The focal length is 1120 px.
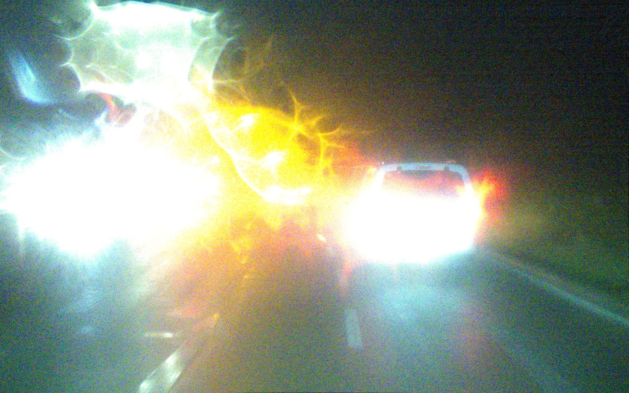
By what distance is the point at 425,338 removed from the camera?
1613cm

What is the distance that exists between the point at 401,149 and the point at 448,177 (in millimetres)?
787

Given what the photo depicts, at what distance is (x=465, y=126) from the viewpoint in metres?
16.3

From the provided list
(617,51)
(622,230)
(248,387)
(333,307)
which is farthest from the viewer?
(617,51)

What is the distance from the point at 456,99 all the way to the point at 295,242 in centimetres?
312

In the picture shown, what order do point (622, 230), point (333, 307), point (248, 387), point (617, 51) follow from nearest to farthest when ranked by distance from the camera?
point (248, 387) → point (333, 307) → point (622, 230) → point (617, 51)

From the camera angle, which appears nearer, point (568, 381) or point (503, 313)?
point (568, 381)

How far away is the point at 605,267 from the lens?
1944 cm

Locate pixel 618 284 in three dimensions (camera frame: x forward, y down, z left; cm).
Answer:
(1716, 139, -468)

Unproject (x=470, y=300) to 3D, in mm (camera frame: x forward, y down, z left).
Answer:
(16207, 1555, -2278)

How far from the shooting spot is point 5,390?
28.2ft

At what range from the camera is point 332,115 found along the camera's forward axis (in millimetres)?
16394

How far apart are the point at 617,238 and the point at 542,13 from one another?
15439 millimetres

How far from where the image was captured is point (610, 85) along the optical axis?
3376cm

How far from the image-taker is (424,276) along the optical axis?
638 inches

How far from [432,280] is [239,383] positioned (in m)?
8.04

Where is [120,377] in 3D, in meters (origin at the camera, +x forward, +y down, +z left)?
(8.88, 1.45, 1.52)

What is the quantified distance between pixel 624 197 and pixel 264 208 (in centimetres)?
1901

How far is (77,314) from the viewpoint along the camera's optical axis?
43.2ft

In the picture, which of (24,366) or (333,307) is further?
(333,307)

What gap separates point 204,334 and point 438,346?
5833 millimetres

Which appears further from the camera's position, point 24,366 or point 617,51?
point 617,51

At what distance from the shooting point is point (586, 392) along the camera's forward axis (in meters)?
8.43
